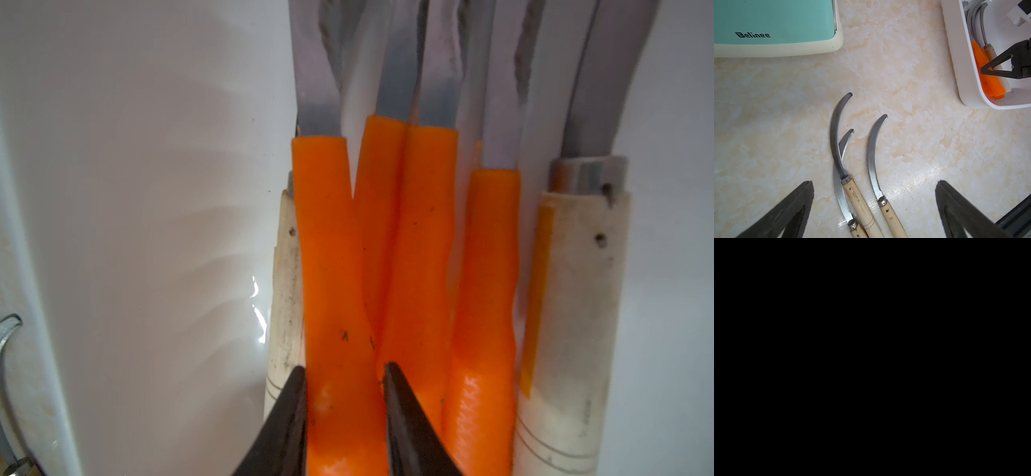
the white storage box seen at (x=957, y=61) depth (from camera)	33.0 centimeters
larger camera distance pixel (x=791, y=186) or pixel (x=777, y=14)	pixel (x=791, y=186)
viewer distance to pixel (x=967, y=212)	6.7 centimeters
which nearer pixel (x=967, y=84) vs pixel (x=747, y=190)	pixel (x=747, y=190)
depth to pixel (x=982, y=178)	33.7 centimeters
depth at pixel (x=874, y=39)	31.5 centimeters
